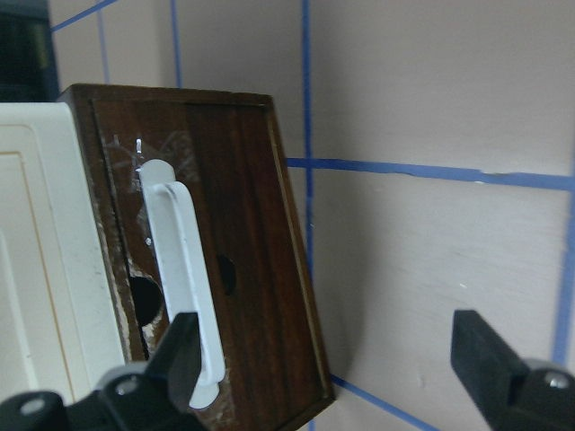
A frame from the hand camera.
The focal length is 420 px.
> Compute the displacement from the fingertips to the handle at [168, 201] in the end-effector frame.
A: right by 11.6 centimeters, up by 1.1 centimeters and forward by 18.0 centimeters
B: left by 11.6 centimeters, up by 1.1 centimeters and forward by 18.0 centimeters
B
